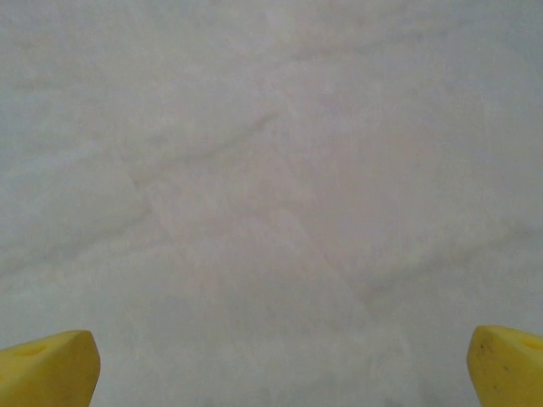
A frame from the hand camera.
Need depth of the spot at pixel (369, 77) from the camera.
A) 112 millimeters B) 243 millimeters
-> B)
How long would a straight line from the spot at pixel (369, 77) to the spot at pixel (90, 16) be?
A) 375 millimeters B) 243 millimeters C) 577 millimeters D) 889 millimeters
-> B)
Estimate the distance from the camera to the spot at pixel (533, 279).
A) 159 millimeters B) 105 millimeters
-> A)
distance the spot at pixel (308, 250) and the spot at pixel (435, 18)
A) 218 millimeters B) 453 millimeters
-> A)
